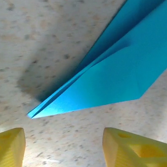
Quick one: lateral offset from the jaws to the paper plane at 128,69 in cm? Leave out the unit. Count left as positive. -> -5.6
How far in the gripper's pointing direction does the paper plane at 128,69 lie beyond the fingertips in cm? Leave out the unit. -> 6.1
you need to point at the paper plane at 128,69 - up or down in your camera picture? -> up
